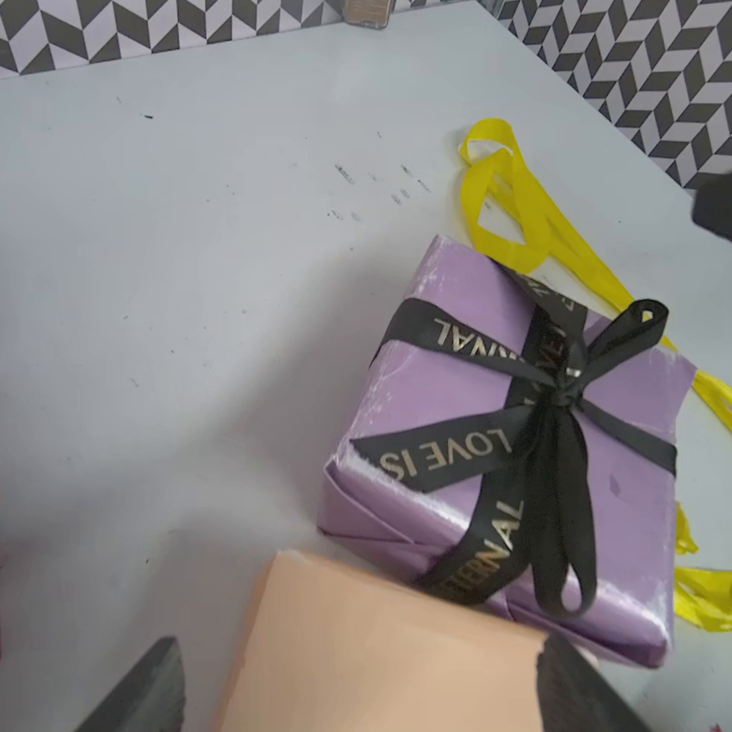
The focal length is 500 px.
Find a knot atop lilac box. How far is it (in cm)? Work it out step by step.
Location: (499, 490)
Endpoints: (367, 386), (673, 492)
Span in pixels = sqrt((673 - 367)^2 + (492 - 386)^2) = 324 px
Real span: about 13.3 cm
Distance = focal length * real span / span in pixels = 500 * 13.3 / 324 = 20.5 cm
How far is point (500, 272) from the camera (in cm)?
25.1
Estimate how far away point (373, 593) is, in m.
0.177
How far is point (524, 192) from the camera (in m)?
0.407
